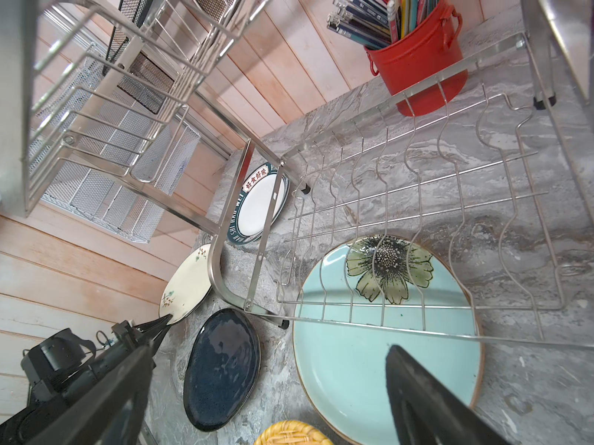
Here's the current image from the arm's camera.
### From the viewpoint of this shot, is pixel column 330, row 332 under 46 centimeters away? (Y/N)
Y

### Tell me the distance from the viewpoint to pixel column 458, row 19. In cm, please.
31.9 centimeters

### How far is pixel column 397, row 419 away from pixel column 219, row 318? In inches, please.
16.4 inches

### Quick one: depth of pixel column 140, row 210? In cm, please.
58.9 centimeters

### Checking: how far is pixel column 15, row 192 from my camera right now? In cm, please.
12.4 centimeters

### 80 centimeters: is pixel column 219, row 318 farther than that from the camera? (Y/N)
N

